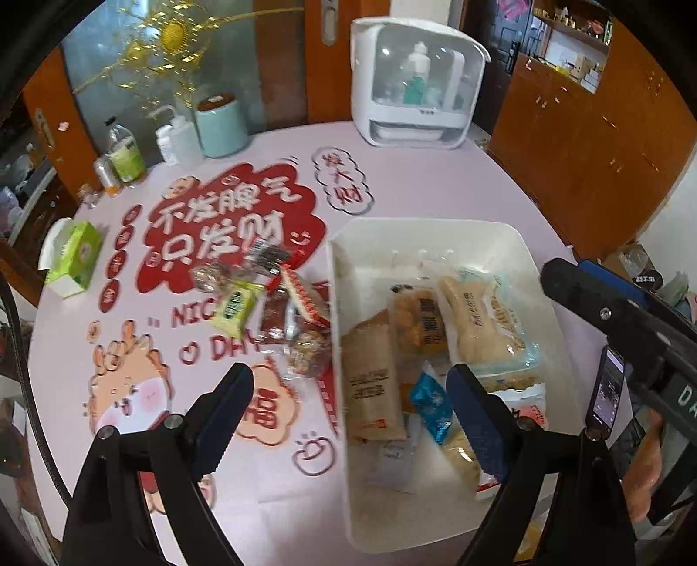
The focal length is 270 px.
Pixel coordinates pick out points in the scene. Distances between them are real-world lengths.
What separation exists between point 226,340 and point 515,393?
12.79 inches

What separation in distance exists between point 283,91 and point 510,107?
190.2 cm

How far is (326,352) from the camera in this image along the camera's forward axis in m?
0.263

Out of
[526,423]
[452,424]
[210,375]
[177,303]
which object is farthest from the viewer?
[177,303]

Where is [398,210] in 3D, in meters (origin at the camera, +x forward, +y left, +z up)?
(0.420, -0.085, 0.140)

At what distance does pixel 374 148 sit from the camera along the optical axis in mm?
519

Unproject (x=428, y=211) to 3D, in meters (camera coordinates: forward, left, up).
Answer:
(0.423, -0.137, 0.141)

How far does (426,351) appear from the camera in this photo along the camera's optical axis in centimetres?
26.2

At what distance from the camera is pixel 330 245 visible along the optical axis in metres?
0.269

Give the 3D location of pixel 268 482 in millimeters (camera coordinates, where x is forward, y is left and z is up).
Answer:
(221, 82, -195)

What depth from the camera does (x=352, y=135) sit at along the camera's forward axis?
551mm

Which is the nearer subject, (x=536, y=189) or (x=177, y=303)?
(x=177, y=303)

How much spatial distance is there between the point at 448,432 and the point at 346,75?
727 millimetres

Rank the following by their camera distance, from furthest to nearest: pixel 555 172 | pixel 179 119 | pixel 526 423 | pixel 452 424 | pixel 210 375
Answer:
pixel 555 172
pixel 179 119
pixel 210 375
pixel 452 424
pixel 526 423

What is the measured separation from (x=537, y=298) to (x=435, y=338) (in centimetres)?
14.0

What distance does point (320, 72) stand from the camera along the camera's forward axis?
0.474m

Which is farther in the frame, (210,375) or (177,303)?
(177,303)

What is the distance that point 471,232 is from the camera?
304mm

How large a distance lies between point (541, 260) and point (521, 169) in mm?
1784

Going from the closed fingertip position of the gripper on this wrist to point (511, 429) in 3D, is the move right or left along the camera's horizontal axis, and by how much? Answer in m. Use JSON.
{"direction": "right", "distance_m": 0.052}

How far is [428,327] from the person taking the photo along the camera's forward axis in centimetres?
26.9

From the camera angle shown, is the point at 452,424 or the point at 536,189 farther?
the point at 536,189

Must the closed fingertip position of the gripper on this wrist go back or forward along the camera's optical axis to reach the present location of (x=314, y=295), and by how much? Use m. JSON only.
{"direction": "forward", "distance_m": 0.152}

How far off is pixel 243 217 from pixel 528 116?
6.818 feet

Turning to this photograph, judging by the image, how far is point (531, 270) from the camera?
0.269 metres

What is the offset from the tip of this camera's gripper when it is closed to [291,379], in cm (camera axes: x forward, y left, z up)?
(15.1, 6.1, -5.8)

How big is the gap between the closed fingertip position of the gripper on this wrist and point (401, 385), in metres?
0.142
